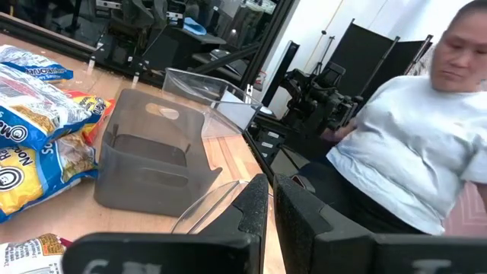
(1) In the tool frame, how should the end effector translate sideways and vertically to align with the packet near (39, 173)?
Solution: Left 0.198 metres, then down 0.050 metres.
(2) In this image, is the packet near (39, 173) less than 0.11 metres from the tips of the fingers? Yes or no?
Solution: No.
